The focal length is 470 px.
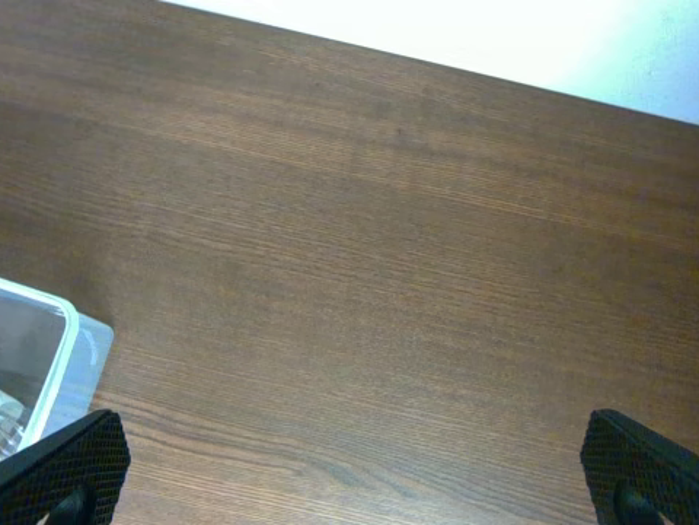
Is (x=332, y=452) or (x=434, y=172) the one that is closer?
(x=332, y=452)

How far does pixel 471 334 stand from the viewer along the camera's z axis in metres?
0.44

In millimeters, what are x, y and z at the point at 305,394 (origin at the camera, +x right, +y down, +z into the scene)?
(-39, 116, 417)

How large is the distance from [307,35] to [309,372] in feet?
1.14

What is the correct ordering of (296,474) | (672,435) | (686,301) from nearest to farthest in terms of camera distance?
(296,474), (672,435), (686,301)

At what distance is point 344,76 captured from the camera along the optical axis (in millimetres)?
493

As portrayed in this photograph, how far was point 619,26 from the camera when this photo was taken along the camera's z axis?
415 millimetres

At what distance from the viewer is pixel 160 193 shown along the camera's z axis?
1.467ft

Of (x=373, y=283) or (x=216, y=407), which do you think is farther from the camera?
(x=373, y=283)

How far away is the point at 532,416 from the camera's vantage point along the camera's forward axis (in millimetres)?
430

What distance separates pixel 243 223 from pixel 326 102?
0.15 metres

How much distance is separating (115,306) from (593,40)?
50.0 cm

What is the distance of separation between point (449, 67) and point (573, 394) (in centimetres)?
35.3

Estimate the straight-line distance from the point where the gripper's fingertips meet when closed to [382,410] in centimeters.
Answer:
34.0

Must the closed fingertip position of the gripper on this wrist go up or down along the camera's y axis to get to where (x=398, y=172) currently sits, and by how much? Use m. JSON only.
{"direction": "up", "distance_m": 0.124}

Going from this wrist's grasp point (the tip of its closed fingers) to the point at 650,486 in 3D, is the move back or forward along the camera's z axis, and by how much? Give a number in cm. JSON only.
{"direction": "back", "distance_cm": 2.1}

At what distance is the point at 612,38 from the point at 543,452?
382mm

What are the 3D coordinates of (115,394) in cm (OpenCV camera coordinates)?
(-20.0, 11.3, 40.2)

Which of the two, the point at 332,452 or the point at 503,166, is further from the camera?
the point at 503,166

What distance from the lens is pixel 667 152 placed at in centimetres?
50.8

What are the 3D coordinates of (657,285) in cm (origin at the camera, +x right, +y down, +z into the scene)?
(30.9, 2.3, 47.1)

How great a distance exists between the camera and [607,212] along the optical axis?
485 millimetres

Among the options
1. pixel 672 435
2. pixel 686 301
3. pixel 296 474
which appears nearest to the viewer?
pixel 296 474

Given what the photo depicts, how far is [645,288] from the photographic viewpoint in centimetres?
46.9

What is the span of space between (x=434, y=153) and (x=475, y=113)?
67mm

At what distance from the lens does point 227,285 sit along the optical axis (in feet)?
1.42

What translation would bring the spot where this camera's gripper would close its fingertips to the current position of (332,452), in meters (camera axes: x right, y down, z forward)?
(-0.014, 0.129, 0.313)
